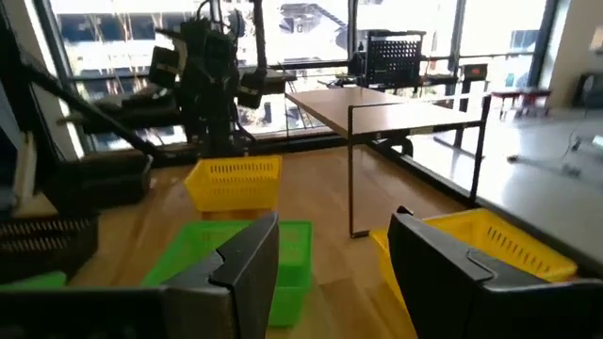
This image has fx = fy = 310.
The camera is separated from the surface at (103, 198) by 20.5 in.
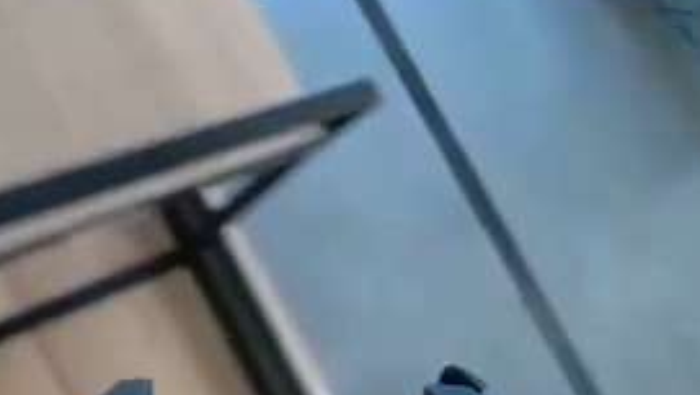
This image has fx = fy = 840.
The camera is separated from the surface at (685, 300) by 92.5 in.
